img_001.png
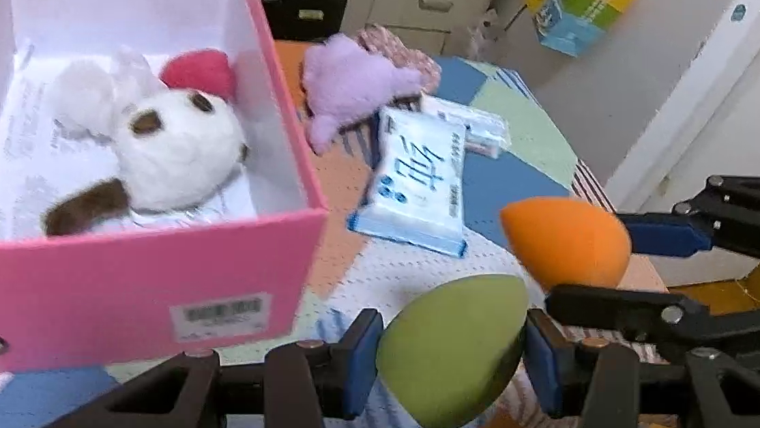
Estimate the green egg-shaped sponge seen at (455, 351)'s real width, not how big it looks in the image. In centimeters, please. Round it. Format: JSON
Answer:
{"estimate_cm": 4}
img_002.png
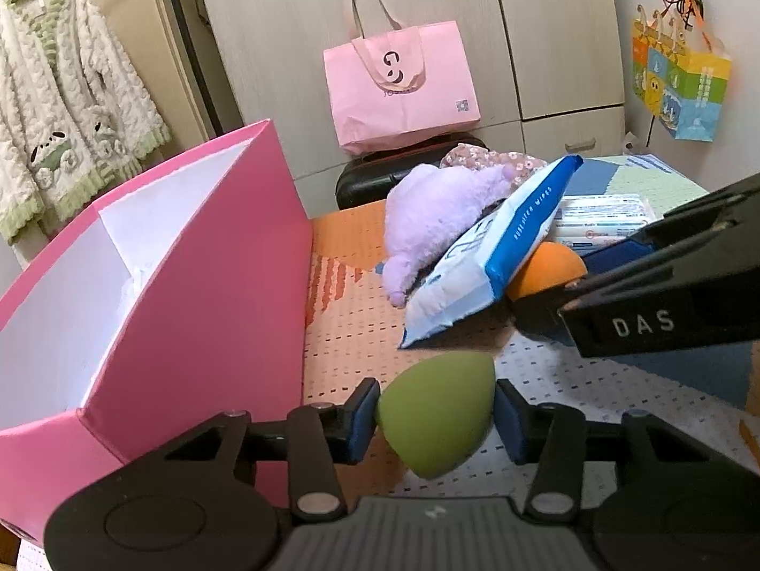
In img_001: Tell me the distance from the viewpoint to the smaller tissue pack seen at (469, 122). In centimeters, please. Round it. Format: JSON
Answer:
{"estimate_cm": 45}
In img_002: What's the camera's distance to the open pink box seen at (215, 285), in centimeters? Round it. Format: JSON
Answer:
{"estimate_cm": 13}
